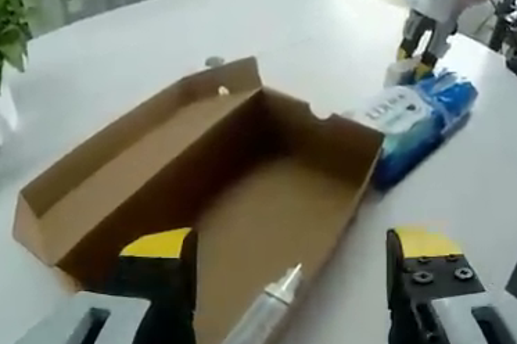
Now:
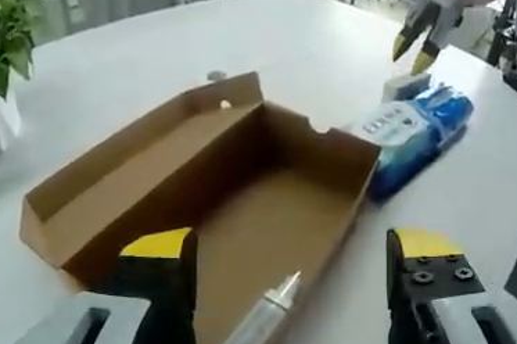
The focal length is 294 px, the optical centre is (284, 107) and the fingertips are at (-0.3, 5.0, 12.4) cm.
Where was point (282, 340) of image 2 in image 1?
[282, 337]
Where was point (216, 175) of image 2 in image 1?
[215, 163]
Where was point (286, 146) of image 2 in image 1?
[285, 131]
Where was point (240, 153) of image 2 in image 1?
[238, 140]
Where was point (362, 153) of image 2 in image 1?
[365, 140]
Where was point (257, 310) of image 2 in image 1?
[257, 305]
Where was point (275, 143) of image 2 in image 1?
[274, 128]
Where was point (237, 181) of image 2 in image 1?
[235, 169]
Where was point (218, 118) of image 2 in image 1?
[215, 105]
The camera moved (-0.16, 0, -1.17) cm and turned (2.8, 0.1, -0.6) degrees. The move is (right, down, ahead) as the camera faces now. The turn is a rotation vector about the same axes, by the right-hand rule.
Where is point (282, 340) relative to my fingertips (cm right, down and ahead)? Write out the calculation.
Match in image 1: (282, 337)
Lens distortion: too large to triangulate
Depth by eye ≈ 20.3 cm
Right of the camera ≈ -0.2 cm
Down from the camera ≈ 21.0 cm
From the fingertips = (right, down, depth) - fingertips = (-0.2, 21.0, 20.3) - (-0.3, 5.0, 12.4) = (0.1, 16.0, 7.9) cm
Between the fingers? no
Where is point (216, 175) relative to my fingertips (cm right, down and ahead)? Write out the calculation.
Match in image 1: (215, 163)
Lens distortion: small
With the camera's turn undone = (215, 163) rotated by (-2.8, -0.1, 0.6) degrees = (213, 177)
Shift in x = 213 - 216 = -3 px, too small to triangulate
Depth by eye ≈ 31.1 cm
Right of the camera ≈ -7.4 cm
Down from the camera ≈ 7.5 cm
From the fingertips = (right, down, depth) - fingertips = (-7.4, 7.5, 31.1) - (-0.3, 5.0, 12.4) = (-7.1, 2.5, 18.7) cm
Between the fingers? no
